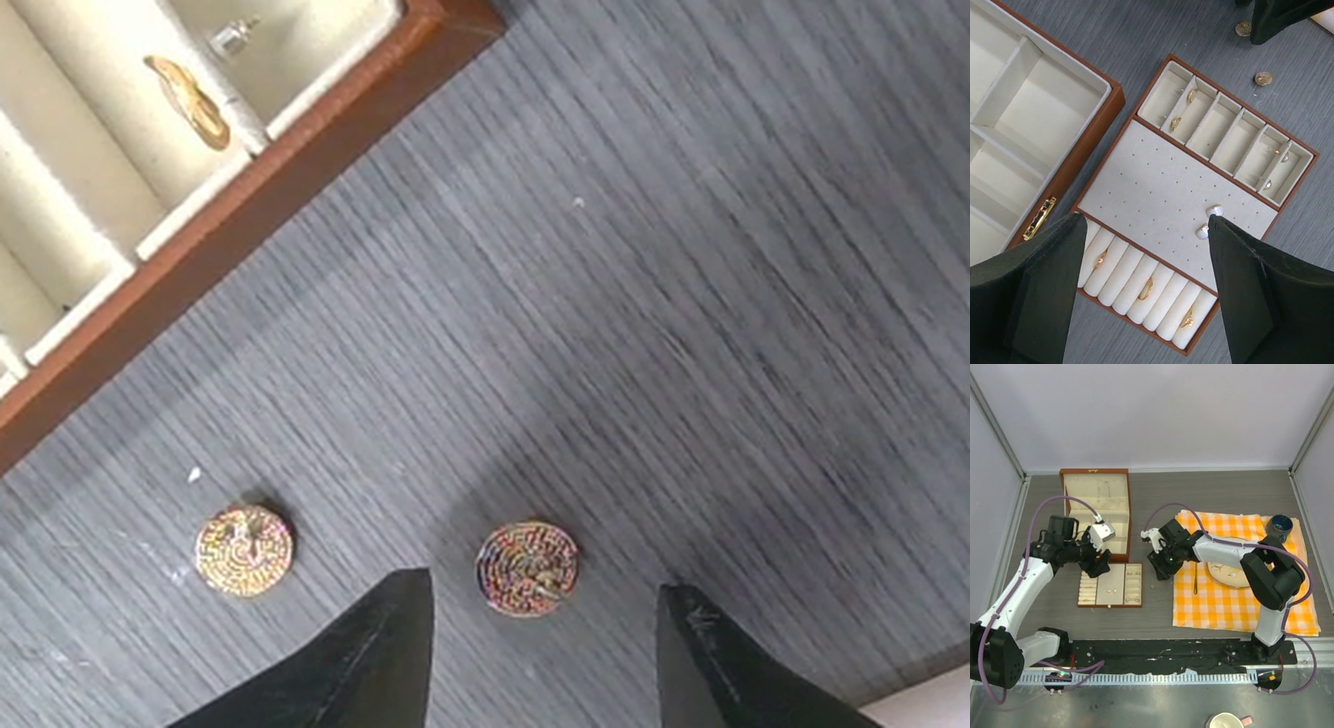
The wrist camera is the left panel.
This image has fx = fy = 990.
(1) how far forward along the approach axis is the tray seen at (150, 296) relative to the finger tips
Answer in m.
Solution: 0.02
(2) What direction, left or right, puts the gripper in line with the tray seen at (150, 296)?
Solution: left
